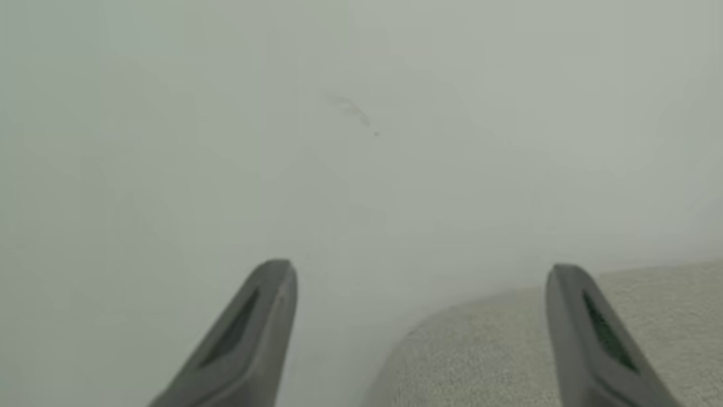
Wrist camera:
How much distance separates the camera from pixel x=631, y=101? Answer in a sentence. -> The distance between the lens and pixel x=631, y=101 is 485 mm.
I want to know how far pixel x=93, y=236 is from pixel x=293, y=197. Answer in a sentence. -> The direct distance between pixel x=93, y=236 and pixel x=293, y=197 works out to 155 mm.
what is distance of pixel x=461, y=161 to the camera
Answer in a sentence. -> The distance from the camera to pixel x=461, y=161 comes out to 498 mm.
